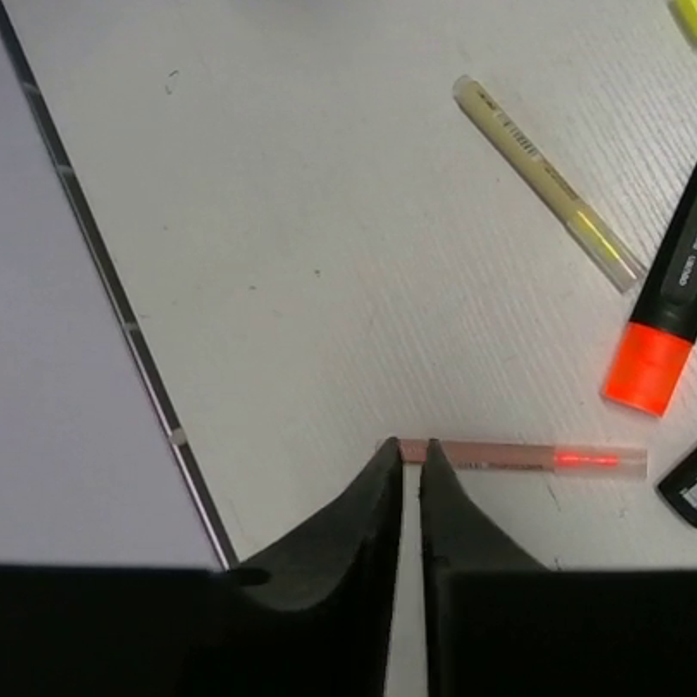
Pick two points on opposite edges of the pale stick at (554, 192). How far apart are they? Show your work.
Physical span ≈ 12.0 cm
Edges: (456, 83), (636, 283)
Apparent span = √((636 − 456)² + (283 − 83)²) = 269 px
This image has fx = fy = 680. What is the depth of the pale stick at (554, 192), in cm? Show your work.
Distance = focal length × physical span / apparent span = 680 × 12.0 / 269 = 30.3 cm
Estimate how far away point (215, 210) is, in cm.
33.8
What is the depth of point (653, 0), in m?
0.283
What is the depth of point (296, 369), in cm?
32.6
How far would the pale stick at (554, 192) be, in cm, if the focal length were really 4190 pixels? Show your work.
Distance = focal length × physical span / apparent span = 4190 × 12.0 / 269 = 186.9 cm
